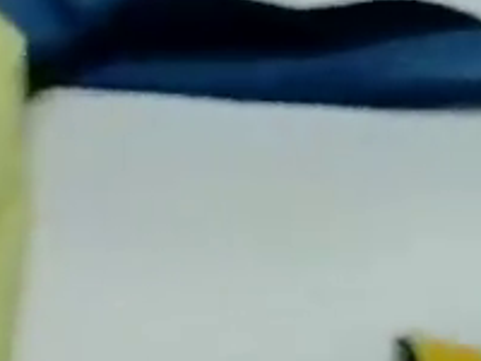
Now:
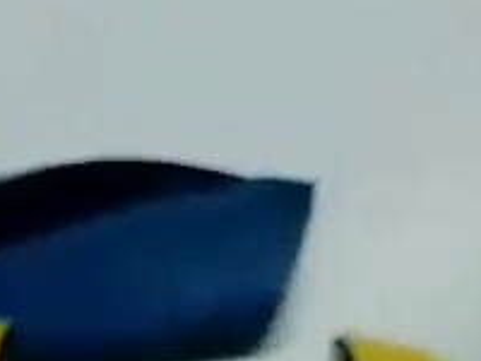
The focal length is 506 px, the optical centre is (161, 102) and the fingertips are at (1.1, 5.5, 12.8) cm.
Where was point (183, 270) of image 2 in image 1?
[460, 59]
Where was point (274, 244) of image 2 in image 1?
out of view
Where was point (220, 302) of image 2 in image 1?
out of view
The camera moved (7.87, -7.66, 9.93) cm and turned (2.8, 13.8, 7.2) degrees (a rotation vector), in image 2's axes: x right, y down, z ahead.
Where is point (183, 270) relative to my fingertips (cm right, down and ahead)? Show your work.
In image 1: (460, 59)
Lens distortion: too large to triangulate
Depth: about 15.1 cm
Right of the camera: about 0.7 cm
Down from the camera: about 5.2 cm
From the fingertips = (right, down, depth) - fingertips = (0.7, 5.2, 15.1) - (1.1, 5.5, 12.8) = (-0.4, -0.3, 2.3) cm
Between the fingers? no
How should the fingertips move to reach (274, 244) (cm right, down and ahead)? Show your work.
In image 1: out of view, so can't triangulate
Depth: about 15.2 cm
Right of the camera: about 3.6 cm
Down from the camera: about 4.5 cm
From the fingertips = (right, down, depth) - fingertips = (3.6, 4.5, 15.2) - (1.1, 5.5, 12.8) = (2.5, -1.0, 2.4) cm
Between the fingers? no
